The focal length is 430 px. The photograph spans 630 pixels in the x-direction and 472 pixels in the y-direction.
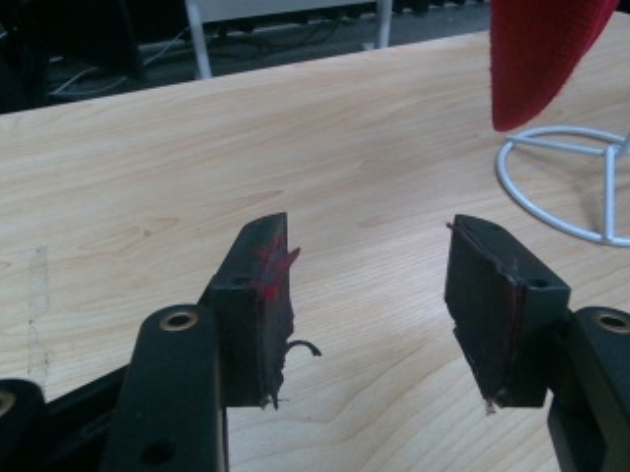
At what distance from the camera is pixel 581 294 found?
237 mm

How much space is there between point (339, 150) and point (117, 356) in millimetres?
214

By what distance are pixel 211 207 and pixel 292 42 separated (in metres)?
1.855

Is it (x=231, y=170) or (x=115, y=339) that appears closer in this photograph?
(x=115, y=339)

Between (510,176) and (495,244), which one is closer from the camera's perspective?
(495,244)

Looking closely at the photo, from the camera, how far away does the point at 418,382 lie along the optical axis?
0.664ft

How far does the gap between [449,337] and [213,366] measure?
0.595ft

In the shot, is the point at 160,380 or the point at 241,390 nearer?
the point at 160,380

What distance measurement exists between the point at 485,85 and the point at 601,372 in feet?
1.373

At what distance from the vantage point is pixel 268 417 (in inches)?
7.56

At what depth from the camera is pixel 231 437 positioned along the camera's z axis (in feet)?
0.611

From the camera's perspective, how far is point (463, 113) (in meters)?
0.379

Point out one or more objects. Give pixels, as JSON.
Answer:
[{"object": "red cap", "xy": [532, 59]}]

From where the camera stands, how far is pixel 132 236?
0.273 meters

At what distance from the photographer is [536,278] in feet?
0.242

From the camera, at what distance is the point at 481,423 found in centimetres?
18.8

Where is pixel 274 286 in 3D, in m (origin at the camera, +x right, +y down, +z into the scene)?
(-0.008, 0.010, 0.084)

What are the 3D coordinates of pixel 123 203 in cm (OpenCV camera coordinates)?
(-13.1, -2.2, 29.7)
